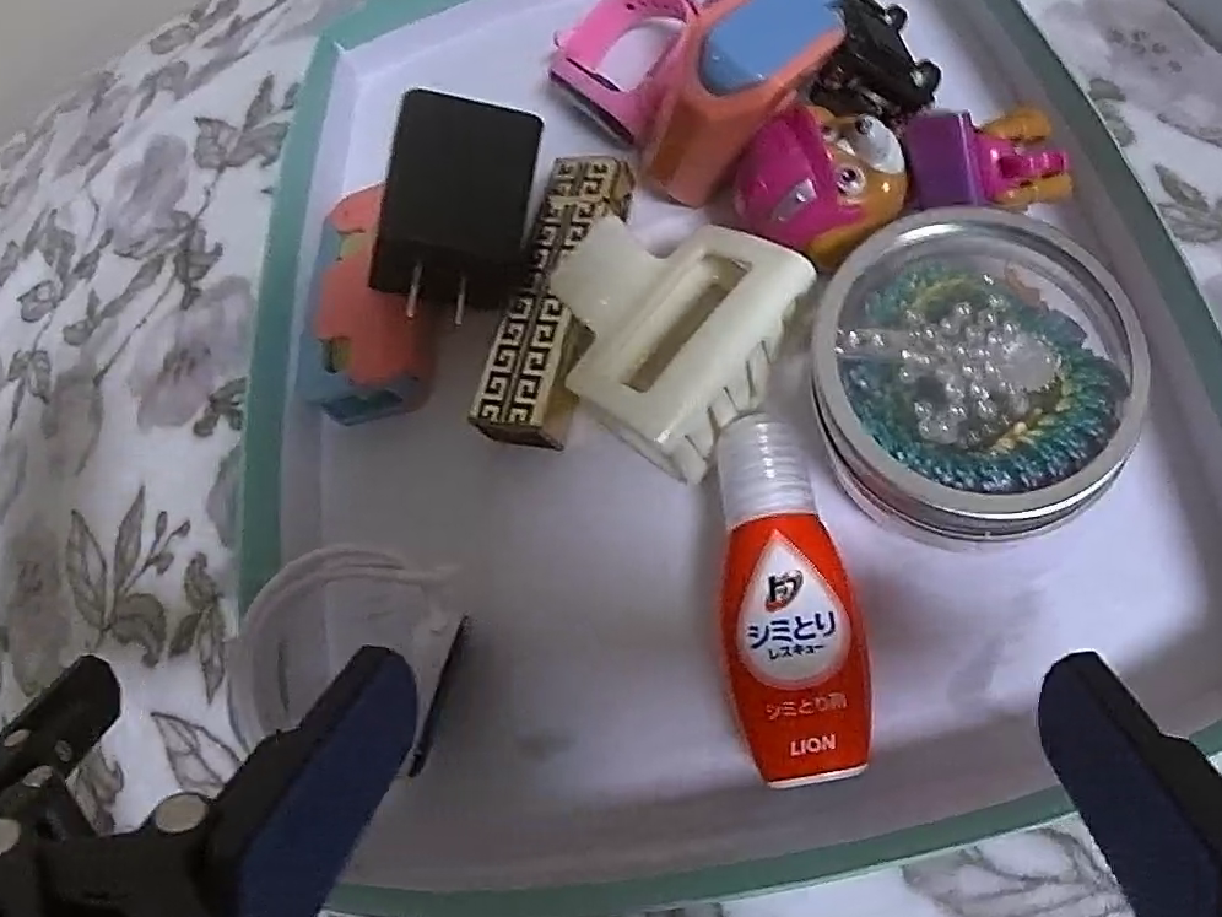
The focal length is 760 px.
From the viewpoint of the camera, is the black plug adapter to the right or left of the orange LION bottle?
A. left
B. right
A.
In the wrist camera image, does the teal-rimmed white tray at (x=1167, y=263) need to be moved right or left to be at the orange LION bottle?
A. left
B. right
A.
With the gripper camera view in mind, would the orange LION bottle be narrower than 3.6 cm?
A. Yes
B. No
A.
